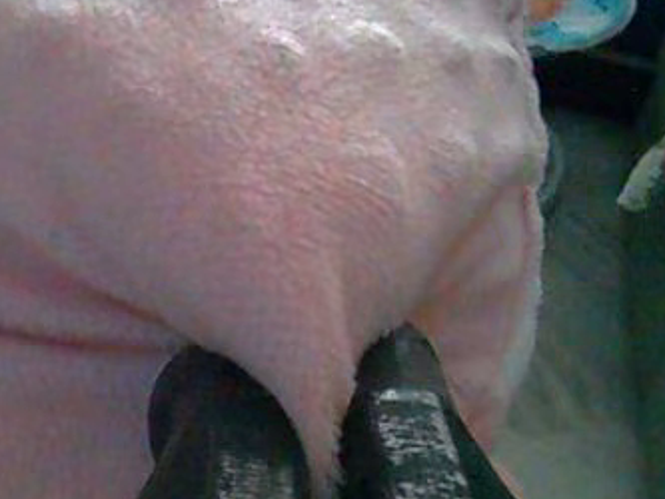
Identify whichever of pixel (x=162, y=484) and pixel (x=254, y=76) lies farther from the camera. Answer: pixel (x=254, y=76)
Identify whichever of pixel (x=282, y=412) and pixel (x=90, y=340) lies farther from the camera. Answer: pixel (x=90, y=340)
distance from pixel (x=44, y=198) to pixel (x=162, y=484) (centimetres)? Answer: 4.2 cm
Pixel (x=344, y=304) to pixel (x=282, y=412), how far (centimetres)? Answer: 1.3 cm
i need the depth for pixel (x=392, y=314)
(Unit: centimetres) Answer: 8.3 cm
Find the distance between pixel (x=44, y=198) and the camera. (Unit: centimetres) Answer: 9.1 cm
